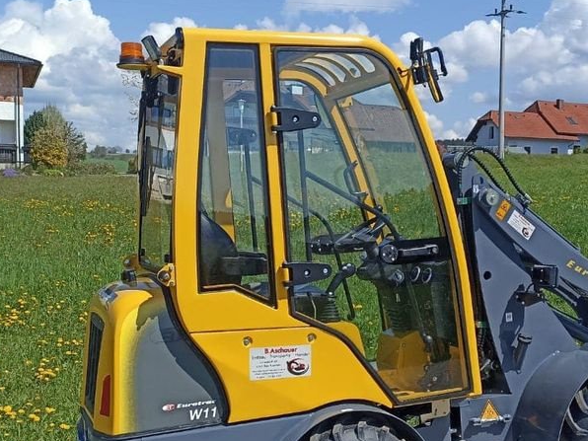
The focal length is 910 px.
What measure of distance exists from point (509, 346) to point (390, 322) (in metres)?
0.70

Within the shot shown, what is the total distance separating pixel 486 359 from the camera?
16.7 ft

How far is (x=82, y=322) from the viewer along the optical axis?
10.1 meters

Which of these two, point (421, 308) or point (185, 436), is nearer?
point (185, 436)

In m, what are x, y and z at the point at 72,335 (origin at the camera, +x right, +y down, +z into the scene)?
(-2.23, 1.18, 9.54)

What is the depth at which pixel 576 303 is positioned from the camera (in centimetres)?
565

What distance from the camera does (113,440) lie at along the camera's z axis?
4091 millimetres

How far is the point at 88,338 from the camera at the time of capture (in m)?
4.89

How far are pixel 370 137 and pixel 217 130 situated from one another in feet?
3.03

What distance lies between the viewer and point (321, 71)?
474 cm

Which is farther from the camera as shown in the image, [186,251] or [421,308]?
[421,308]

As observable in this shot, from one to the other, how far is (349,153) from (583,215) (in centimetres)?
1540

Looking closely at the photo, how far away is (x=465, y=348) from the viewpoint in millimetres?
4825

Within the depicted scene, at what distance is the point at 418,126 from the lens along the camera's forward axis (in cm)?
474

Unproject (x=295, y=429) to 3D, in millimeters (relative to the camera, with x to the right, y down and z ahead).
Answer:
(9, 979, 4252)

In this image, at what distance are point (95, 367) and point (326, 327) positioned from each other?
113 cm

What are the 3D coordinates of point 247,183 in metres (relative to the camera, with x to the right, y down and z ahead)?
(-0.22, -0.18, 4.46)

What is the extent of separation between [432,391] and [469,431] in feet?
1.18

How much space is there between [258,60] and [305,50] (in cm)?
27

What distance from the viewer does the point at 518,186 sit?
5.21 metres
